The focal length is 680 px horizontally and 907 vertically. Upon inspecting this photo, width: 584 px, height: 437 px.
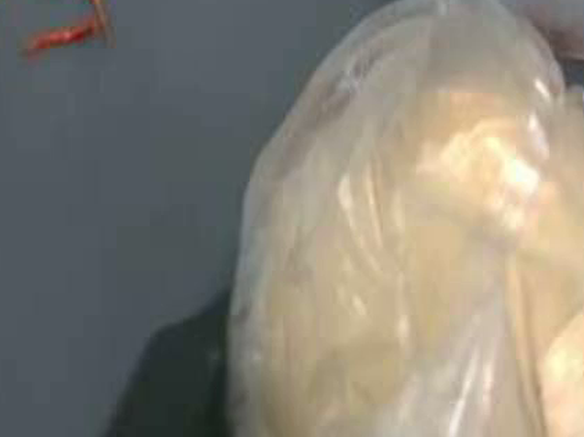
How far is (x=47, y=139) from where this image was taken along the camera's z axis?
7.46 inches

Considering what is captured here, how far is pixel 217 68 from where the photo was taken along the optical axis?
189mm

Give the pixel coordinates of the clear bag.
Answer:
(451, 390)

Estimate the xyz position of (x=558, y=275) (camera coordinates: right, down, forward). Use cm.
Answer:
(3.5, 0.6, 8.5)

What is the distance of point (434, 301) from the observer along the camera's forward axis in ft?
0.273

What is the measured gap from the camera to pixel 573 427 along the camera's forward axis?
0.265 ft

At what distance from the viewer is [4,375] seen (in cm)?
15.5

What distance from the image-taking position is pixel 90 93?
0.195 m

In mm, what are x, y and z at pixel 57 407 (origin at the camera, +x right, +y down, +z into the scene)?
(-48, 30, 148)

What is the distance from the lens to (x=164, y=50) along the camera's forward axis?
198mm

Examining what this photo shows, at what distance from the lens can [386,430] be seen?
3.14 inches
